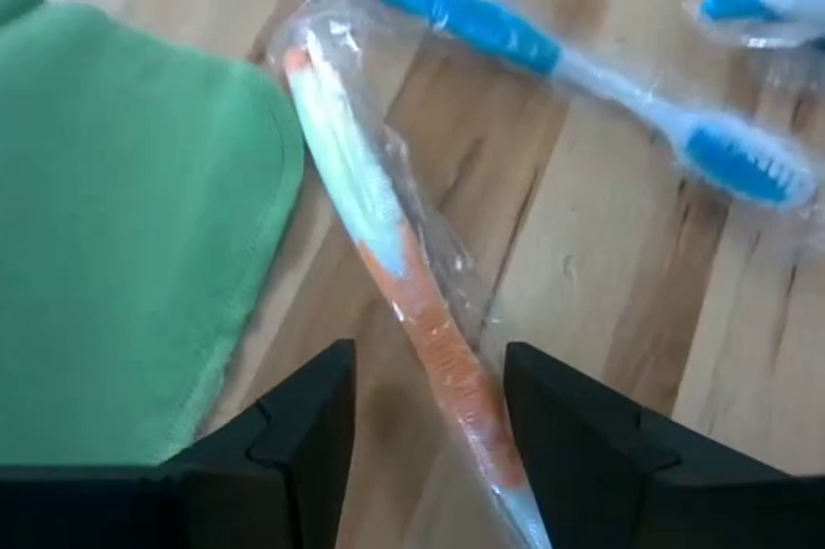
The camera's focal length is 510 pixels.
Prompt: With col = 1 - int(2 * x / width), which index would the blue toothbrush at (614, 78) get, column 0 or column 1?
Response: Column 0

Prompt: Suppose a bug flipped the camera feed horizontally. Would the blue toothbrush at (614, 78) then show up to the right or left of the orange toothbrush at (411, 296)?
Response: Left

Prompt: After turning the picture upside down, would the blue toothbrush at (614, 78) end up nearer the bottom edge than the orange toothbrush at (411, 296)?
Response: Yes

